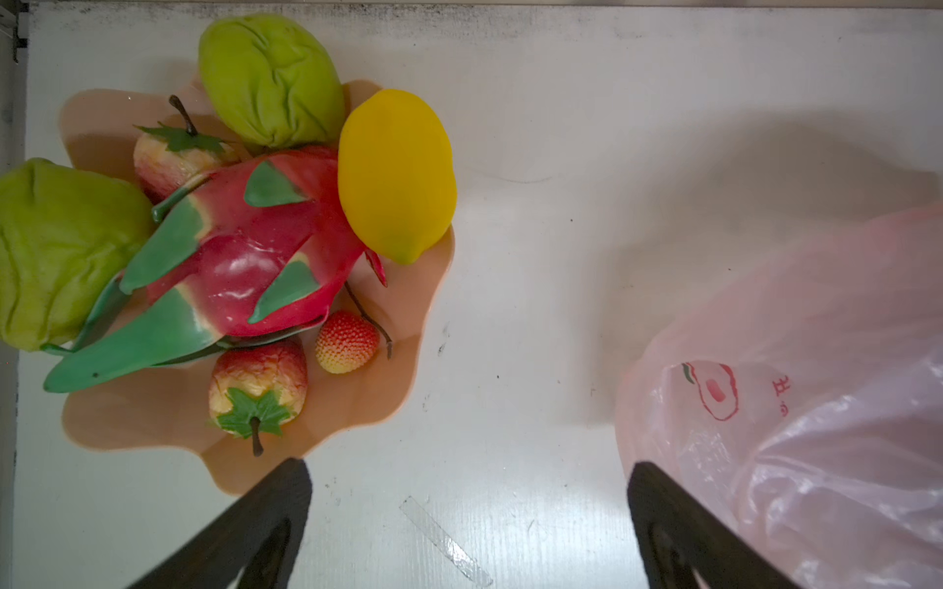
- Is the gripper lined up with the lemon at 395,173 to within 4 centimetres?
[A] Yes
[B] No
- [B]
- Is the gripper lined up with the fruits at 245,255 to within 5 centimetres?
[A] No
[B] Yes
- [A]
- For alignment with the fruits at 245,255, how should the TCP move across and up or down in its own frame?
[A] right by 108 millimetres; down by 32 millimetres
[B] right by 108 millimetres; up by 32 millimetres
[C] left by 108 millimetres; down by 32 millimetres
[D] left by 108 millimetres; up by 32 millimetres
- [D]
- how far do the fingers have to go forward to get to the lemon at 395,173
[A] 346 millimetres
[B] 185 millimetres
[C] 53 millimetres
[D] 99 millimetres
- [D]
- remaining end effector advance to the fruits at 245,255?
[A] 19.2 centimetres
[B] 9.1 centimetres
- [B]
